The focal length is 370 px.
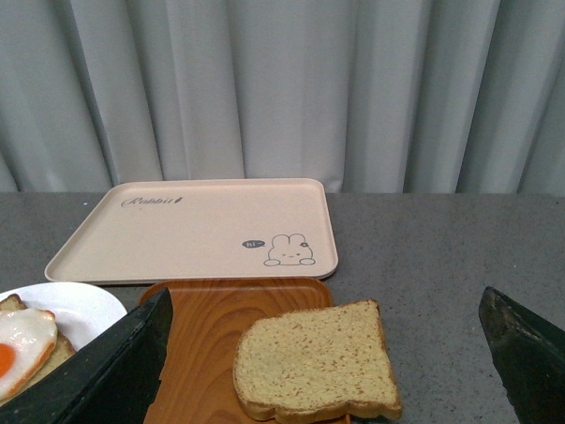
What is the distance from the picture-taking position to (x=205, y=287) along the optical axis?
454mm

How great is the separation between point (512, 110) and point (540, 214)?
17.4cm

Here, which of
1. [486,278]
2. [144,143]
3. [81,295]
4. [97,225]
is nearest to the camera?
[81,295]

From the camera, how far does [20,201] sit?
656 millimetres

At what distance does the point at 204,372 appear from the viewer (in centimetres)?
35.6

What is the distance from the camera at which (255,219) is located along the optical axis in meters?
0.582

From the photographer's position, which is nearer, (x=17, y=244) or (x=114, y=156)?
(x=17, y=244)

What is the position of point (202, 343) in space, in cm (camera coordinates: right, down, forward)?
(-8.2, 13.6, 38.6)

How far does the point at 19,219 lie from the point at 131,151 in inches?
8.15

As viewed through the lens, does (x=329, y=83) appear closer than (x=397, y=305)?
No

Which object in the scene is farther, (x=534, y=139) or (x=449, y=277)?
(x=534, y=139)

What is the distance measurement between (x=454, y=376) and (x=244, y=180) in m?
0.449

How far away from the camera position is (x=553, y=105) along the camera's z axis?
0.596 metres

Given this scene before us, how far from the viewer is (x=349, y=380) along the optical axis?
1.020 ft

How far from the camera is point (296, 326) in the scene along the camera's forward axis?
1.208ft

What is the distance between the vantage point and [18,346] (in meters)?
0.338

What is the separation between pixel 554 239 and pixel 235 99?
20.62 inches

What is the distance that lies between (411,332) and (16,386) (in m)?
0.368

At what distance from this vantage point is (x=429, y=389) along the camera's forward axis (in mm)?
337

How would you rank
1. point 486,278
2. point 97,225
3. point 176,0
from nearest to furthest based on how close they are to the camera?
point 486,278, point 176,0, point 97,225

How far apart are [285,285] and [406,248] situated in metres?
0.186

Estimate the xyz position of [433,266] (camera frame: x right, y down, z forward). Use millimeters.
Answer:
(198, 72, 484)

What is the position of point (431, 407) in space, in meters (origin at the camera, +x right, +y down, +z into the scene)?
(0.131, 0.171, 0.322)
